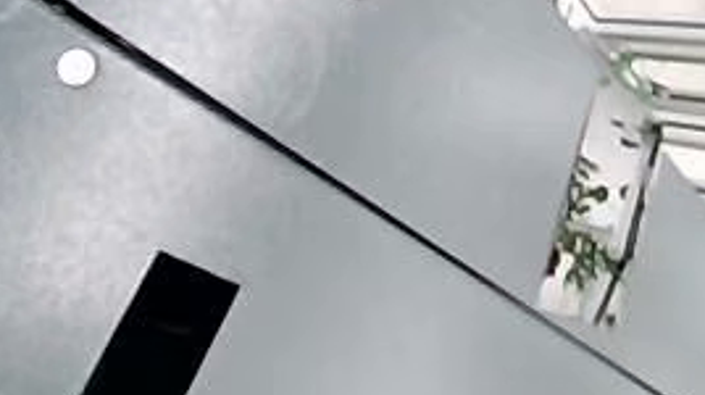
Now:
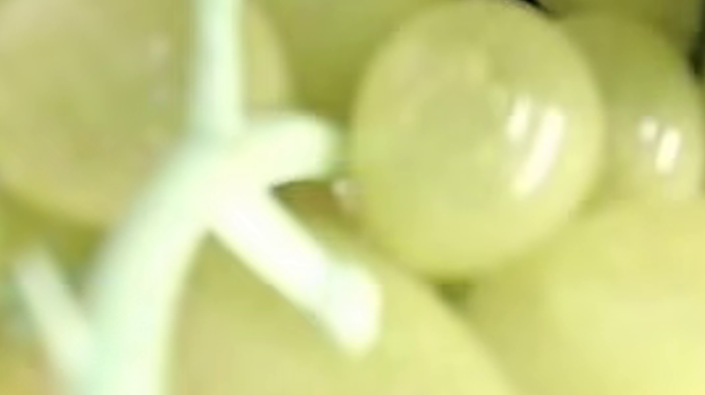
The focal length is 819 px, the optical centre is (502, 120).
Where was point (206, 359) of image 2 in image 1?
out of view
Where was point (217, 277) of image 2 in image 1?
out of view
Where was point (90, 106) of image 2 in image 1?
out of view
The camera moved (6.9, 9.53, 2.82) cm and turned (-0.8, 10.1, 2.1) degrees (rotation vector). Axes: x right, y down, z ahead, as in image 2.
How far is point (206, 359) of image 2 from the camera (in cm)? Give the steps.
Same point in image 1: out of view, so can't triangulate
Depth ≈ 7.2 cm
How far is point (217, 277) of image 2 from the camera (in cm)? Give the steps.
Same point in image 1: out of view, so can't triangulate
Depth ≈ 7.2 cm
